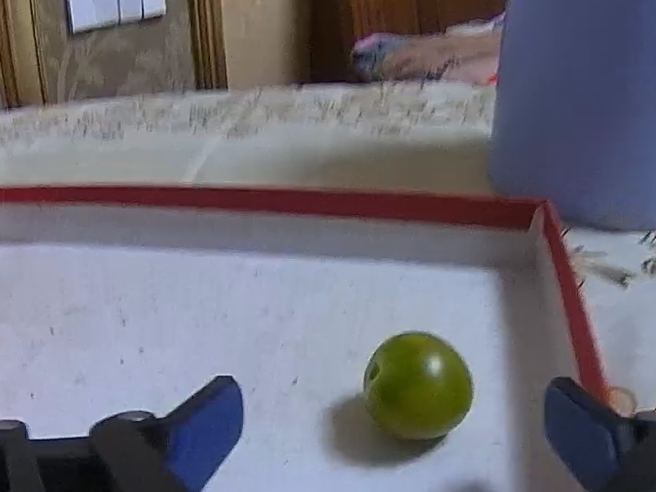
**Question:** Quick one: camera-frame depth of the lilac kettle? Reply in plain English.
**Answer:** I'd say 12 inches.

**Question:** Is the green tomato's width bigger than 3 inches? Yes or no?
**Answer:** no

